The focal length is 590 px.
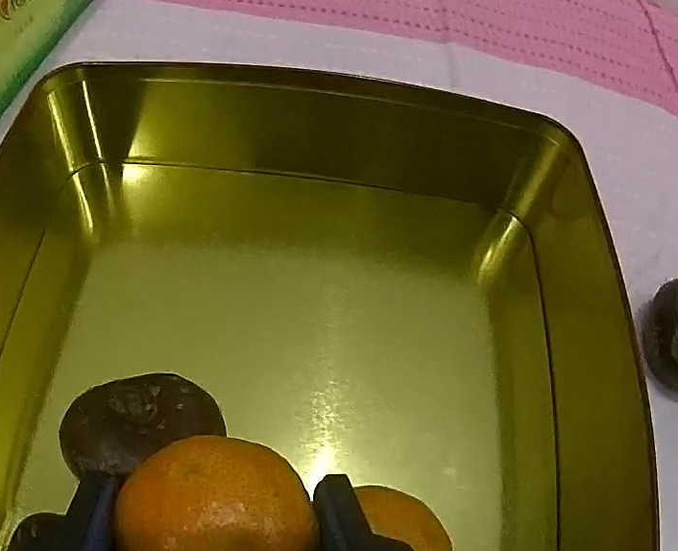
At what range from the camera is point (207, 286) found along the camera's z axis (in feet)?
0.605

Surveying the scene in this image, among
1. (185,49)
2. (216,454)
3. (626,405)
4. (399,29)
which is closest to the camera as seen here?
(216,454)

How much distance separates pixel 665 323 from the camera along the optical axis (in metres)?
0.187

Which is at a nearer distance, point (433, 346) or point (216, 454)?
point (216, 454)

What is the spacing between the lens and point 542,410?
17.9 cm

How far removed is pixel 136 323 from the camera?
0.173 m

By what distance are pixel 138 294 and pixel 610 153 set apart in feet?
0.725

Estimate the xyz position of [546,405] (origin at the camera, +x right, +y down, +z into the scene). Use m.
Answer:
(0.069, 0.040, 0.180)

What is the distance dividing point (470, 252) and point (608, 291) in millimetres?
62

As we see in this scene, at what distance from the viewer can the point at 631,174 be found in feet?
0.834

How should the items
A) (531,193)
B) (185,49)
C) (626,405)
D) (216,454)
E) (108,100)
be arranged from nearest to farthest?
(216,454) → (626,405) → (108,100) → (531,193) → (185,49)

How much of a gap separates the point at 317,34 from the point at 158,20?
7.9cm

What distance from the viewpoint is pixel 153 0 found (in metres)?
0.279

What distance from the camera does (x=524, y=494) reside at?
16.3 centimetres

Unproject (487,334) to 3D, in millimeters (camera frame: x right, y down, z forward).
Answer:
(49, 18, 191)

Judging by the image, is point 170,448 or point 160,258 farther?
point 160,258

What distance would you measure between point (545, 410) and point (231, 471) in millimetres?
116

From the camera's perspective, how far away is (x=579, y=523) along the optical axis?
147 millimetres

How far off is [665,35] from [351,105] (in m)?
0.302

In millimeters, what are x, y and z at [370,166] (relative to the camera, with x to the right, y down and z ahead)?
(12, -39, 208)

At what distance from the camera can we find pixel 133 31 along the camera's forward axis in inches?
10.23

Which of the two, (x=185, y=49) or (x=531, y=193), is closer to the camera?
(x=531, y=193)
